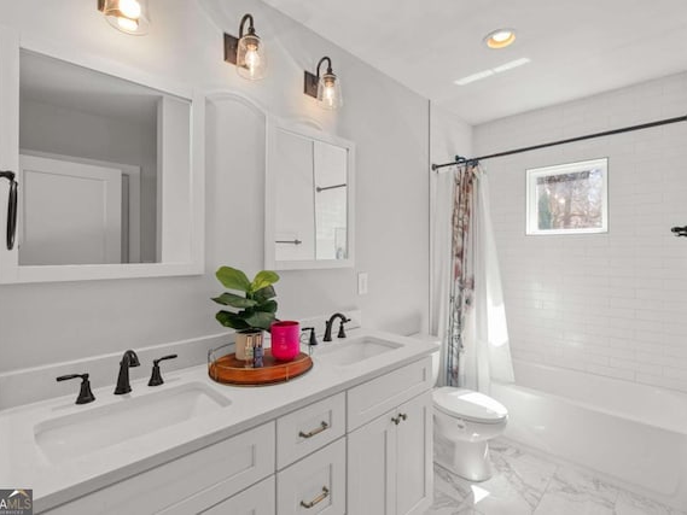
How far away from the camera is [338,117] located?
195cm

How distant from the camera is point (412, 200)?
8.13 ft

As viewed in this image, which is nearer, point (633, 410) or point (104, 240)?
point (104, 240)

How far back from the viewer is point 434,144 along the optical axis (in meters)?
2.72

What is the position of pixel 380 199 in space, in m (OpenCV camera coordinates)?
(0.24, -0.37, 2.22)

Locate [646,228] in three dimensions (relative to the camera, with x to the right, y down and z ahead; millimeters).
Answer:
(2120, -204, 2437)

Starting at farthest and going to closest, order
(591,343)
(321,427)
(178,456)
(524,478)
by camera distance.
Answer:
(591,343) → (524,478) → (321,427) → (178,456)

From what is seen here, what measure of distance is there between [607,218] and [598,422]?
1469mm

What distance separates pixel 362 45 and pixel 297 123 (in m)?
0.66

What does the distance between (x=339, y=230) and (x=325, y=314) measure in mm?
466

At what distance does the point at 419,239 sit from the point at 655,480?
1.86 m

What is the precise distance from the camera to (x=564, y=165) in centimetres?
281

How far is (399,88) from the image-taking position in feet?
7.76

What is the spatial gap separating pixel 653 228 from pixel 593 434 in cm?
146

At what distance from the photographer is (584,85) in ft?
8.01

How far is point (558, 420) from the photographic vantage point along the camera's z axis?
2.19m

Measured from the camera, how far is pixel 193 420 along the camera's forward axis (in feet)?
2.97

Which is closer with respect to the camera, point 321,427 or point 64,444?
point 64,444

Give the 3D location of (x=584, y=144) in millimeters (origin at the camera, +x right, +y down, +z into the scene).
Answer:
(1867, -880, 2691)

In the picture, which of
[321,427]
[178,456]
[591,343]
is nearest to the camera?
[178,456]

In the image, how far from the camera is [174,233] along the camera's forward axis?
4.30 feet

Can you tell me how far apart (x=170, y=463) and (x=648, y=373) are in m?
3.04

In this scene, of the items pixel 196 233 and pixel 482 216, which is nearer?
pixel 196 233
